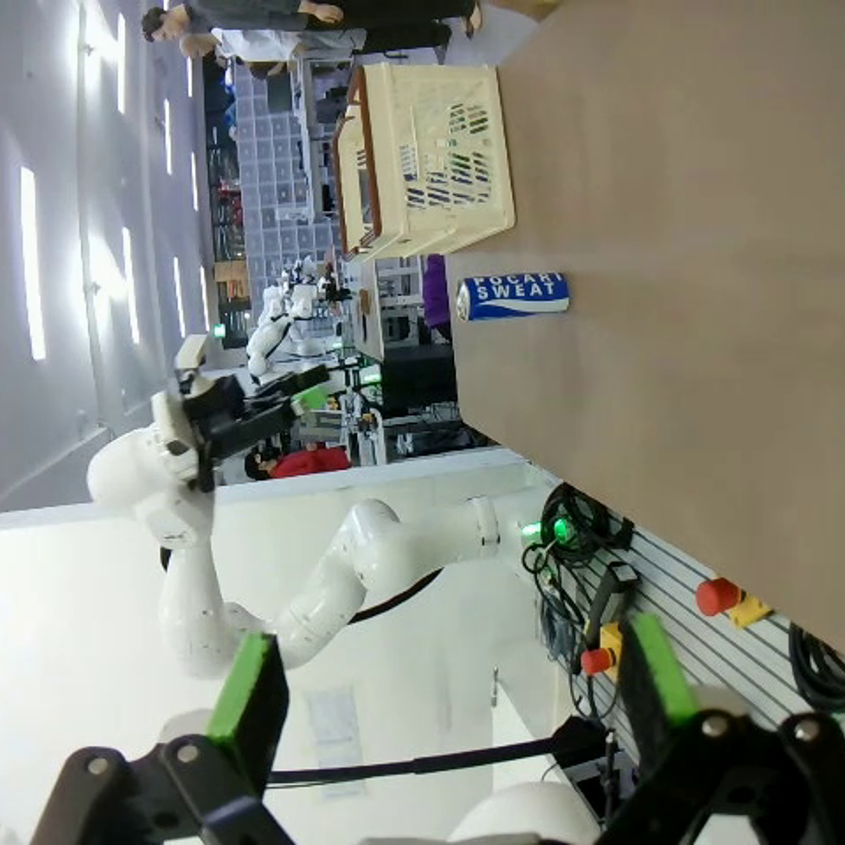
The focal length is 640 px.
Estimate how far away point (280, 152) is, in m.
6.622
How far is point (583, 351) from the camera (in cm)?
73.6
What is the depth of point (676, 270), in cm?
52.8
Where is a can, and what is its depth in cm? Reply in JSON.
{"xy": [511, 296], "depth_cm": 72.1}
